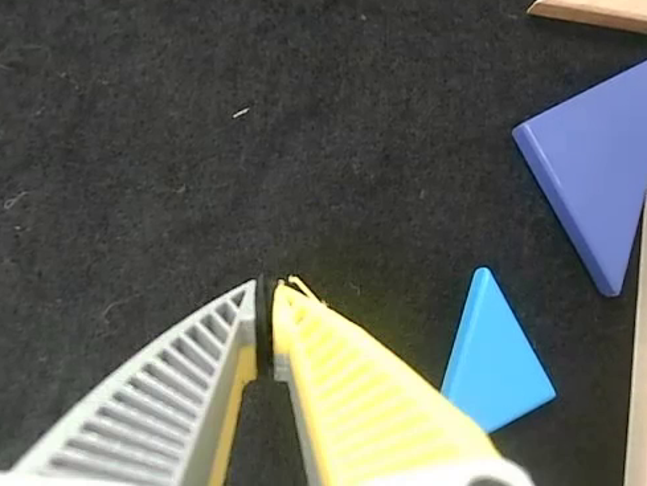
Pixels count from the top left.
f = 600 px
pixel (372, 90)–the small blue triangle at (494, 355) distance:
7.3 cm
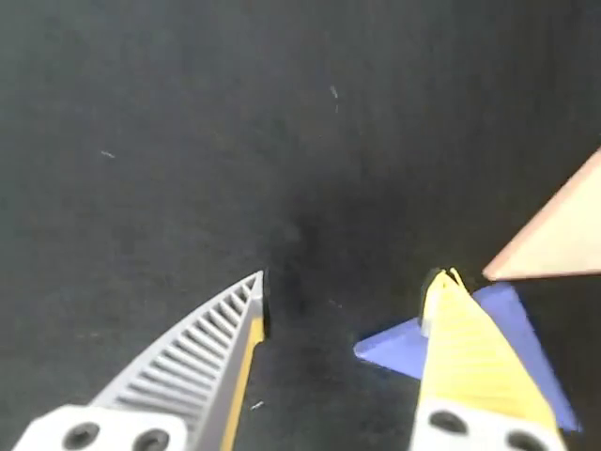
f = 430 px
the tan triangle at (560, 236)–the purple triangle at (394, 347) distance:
5.2 cm
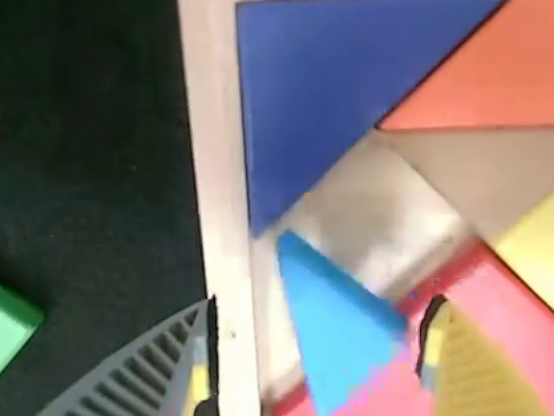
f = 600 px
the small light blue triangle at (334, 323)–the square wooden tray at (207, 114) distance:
5.3 cm
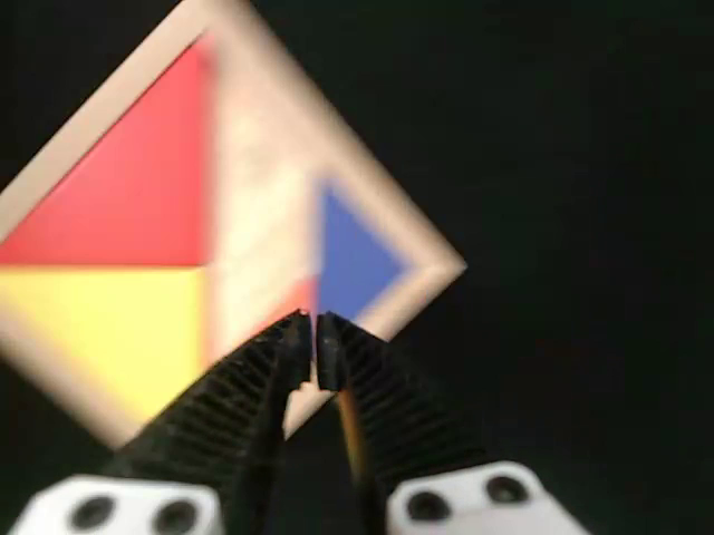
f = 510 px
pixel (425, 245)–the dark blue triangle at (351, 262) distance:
2.7 cm
